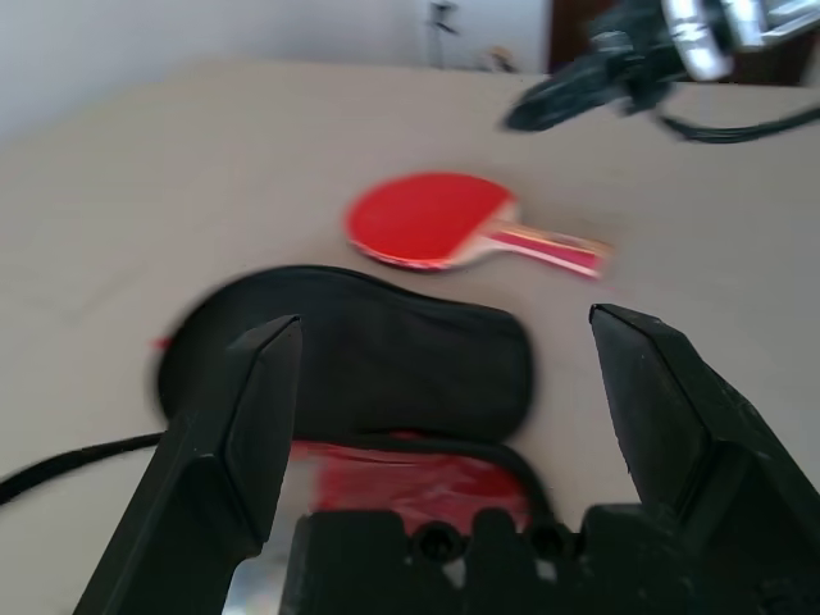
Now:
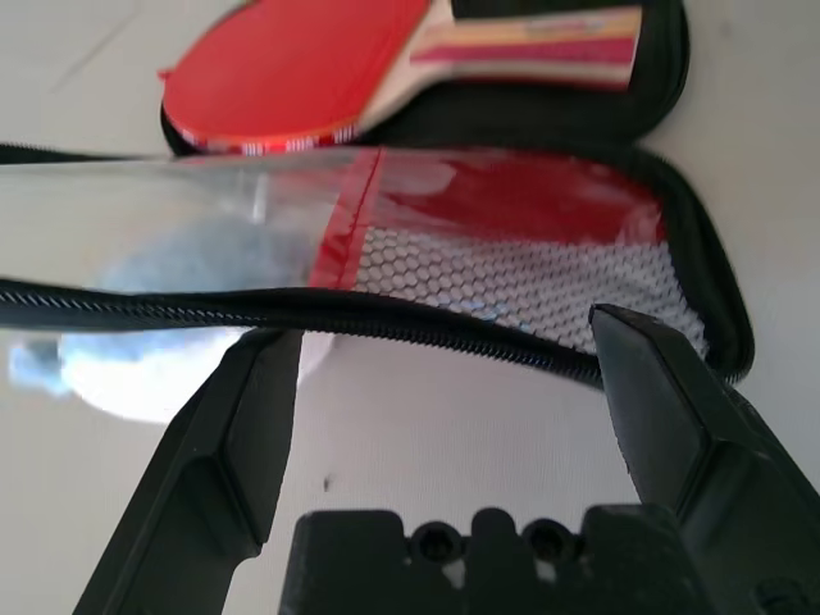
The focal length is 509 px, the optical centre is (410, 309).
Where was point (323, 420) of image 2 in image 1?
out of view
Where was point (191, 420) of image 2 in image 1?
on the gripper
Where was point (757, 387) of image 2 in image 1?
out of view
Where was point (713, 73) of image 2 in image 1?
[559, 393]
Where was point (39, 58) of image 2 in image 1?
[55, 312]
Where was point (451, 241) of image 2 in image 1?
hidden
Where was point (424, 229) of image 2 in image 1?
hidden
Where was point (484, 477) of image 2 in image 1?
out of view
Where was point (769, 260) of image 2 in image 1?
hidden
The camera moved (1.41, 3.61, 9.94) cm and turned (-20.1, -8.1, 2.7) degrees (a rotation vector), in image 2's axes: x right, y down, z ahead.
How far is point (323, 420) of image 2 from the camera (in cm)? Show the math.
In image 1: out of view, so can't triangulate
Depth by eye ≈ 16.9 cm
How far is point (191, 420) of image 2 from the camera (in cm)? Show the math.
In image 1: it moves with the camera, so can't triangulate
Depth by eye ≈ 8.2 cm
